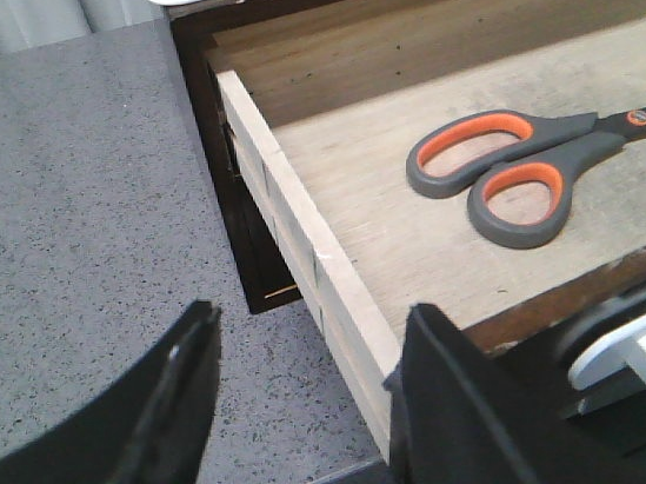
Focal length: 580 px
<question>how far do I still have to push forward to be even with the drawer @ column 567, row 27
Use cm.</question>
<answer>28.4 centimeters</answer>
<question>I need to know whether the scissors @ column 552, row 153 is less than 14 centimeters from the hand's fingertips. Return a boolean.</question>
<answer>False</answer>
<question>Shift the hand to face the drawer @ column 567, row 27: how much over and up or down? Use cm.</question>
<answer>16.8 centimeters right; 3.1 centimeters up</answer>
